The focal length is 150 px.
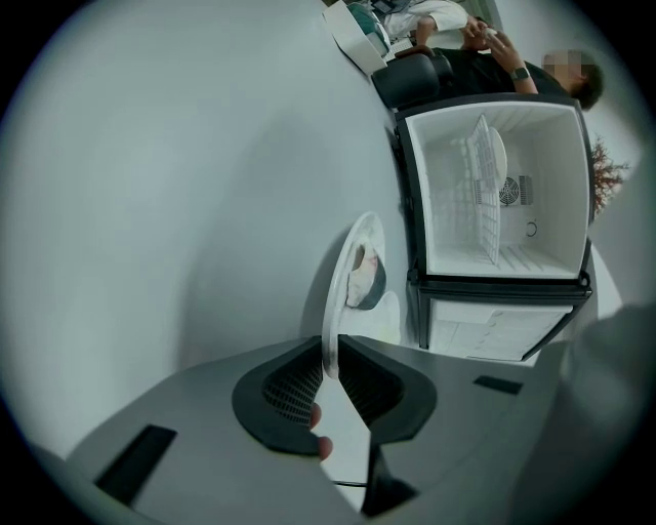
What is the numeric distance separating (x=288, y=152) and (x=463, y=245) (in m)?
0.576

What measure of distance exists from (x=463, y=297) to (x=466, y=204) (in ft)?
1.040

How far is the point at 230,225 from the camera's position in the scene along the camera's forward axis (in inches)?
2.98

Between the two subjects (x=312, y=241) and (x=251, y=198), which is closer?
(x=251, y=198)

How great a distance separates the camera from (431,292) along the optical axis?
0.331 m

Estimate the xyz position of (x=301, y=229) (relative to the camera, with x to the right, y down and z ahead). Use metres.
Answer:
(-0.022, -0.025, 0.116)

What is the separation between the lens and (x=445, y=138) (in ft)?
1.070

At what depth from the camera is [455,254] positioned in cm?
38.9

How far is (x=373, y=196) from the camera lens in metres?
0.215

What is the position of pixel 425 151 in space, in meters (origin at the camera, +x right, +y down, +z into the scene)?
(0.308, -0.355, 0.390)

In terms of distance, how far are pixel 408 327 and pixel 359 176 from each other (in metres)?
0.450

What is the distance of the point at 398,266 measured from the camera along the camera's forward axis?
0.320m

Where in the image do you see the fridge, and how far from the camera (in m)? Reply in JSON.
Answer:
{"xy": [461, 195], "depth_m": 0.386}

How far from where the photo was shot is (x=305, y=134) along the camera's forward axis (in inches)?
4.53

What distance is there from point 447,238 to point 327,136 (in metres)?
0.521

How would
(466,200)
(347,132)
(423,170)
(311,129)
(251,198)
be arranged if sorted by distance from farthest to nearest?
(466,200) > (423,170) > (347,132) > (311,129) > (251,198)

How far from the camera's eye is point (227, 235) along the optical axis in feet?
0.245

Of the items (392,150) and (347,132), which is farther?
(392,150)
